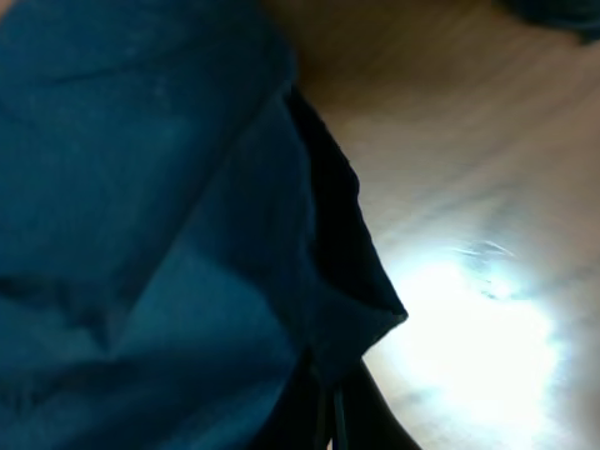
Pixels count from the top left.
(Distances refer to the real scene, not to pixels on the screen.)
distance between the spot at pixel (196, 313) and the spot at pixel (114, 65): 13 cm
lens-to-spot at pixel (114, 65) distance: 20 cm
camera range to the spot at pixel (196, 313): 22 cm
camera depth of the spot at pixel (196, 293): 22 cm
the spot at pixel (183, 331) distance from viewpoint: 22 cm
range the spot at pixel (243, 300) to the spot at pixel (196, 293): 3 cm
